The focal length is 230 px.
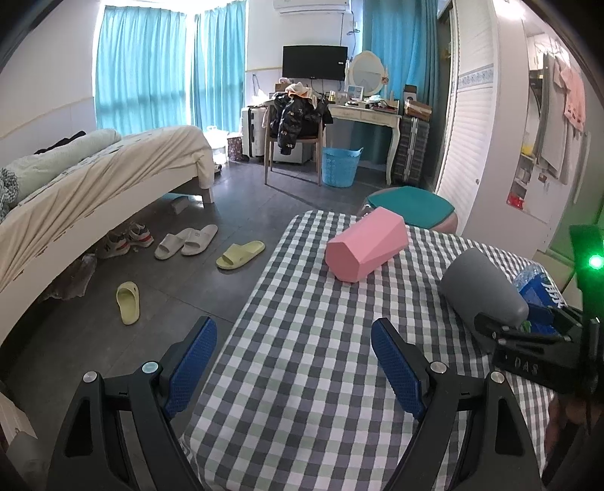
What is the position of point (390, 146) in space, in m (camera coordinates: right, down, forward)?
(0.946, -1.107, 1.947)

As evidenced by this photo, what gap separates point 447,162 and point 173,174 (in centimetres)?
194.2

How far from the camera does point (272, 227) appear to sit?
4.444 ft

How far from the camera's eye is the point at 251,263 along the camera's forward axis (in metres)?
1.091

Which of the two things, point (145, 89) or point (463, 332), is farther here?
point (145, 89)

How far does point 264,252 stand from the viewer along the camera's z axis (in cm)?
115.7

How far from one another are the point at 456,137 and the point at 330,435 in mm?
1882

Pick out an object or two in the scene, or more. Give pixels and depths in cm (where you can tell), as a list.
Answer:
- checked tablecloth (302,359): 18.4 cm
- bed (94,178)
- pink faceted cup (366,249): 23.4 cm
- grey cup (479,287): 17.6 cm
- blue basket (340,166): 178.2 cm

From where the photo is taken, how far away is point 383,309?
228 millimetres

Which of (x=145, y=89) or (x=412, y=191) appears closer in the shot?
(x=412, y=191)

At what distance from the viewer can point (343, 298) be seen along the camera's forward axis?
23.8 cm

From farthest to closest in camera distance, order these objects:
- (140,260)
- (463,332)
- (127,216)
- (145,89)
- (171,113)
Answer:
(171,113) > (145,89) > (140,260) > (127,216) > (463,332)

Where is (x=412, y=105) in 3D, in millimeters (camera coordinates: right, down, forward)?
(1071, -1386, 1561)

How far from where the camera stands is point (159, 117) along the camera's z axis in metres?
2.286

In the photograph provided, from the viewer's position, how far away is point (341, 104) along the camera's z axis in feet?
6.111

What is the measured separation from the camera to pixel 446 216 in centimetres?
53.2

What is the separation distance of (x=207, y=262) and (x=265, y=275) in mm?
901

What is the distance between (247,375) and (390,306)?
6.29 inches
